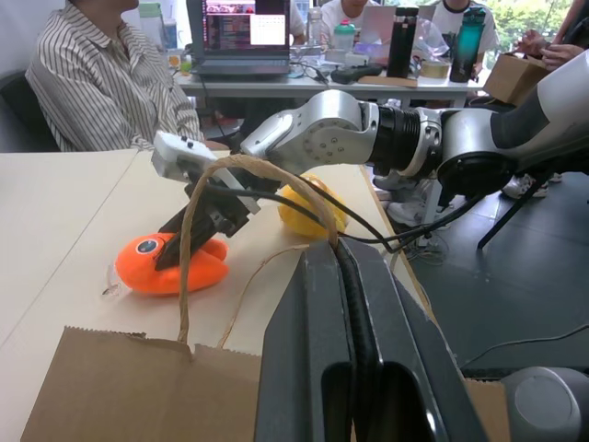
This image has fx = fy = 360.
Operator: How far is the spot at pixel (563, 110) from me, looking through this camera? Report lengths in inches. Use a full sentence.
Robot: The z-distance from the camera to the spot at pixel (563, 110) is 11.2 inches.
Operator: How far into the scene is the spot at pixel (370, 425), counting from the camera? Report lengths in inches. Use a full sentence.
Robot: The camera sees the spot at pixel (370, 425) at a depth of 2.5 inches.
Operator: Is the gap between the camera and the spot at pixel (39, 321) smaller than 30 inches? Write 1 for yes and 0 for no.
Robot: 1
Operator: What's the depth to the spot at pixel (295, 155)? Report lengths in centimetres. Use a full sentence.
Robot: From the lens, the spot at pixel (295, 155) is about 36.7 centimetres away.
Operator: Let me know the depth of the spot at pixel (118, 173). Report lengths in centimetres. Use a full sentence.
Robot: In camera coordinates, the spot at pixel (118, 173) has a depth of 70.6 centimetres.
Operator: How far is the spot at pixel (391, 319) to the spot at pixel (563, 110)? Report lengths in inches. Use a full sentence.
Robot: The straight-line distance between the spot at pixel (391, 319) and the spot at pixel (563, 110) is 12.4 inches.
